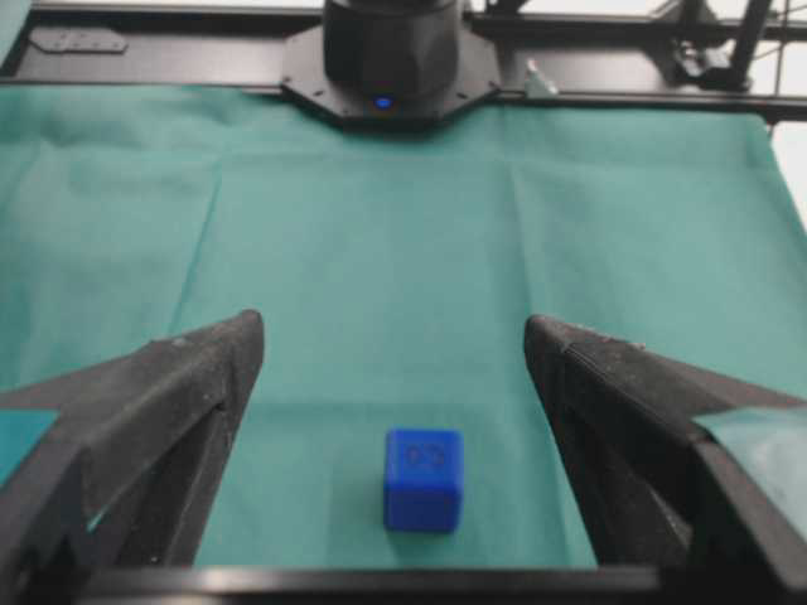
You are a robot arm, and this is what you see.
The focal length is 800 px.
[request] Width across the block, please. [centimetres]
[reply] 4.0
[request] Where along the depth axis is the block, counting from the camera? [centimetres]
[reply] 40.0
